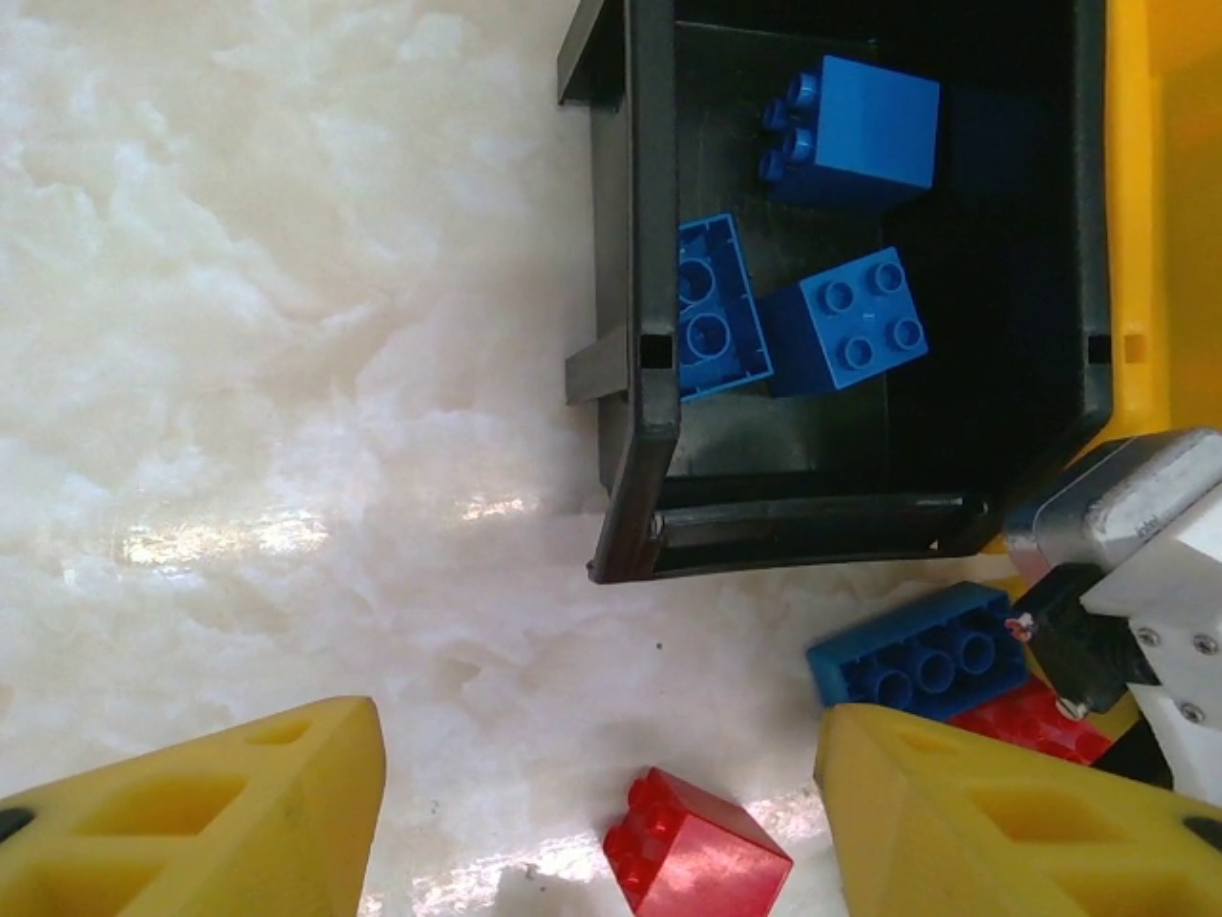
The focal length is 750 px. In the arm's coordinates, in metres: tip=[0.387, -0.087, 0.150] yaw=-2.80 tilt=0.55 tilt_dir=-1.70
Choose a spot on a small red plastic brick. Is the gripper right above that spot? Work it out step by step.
Small red plastic brick: at (694, 851)
Where the gripper would land: (481, 591)
Offset right in the image ≈ 0.056 m
Offset up in the image ≈ -0.070 m
Image right, in the arm's axes = (cos(yaw), sin(yaw)) = (cos(-2.80), sin(-2.80)) = (-0.942, -0.335)
Image up, in the arm's axes = (-sin(yaw), cos(yaw)) = (0.335, -0.942)
Move = offset right · image right + offset up · image up = 0.056 · (-0.942, -0.335) + (-0.070) · (0.335, -0.942) = (-0.076, 0.047) m
Goal = tip + move = (0.387, -0.087) + (-0.076, 0.047) = (0.311, -0.040) m
Length of the move = √((-0.076)² + 0.047²) = 0.089 m
Lined up (within 0.02 m)? 0.089 ≥ 0.02, so no
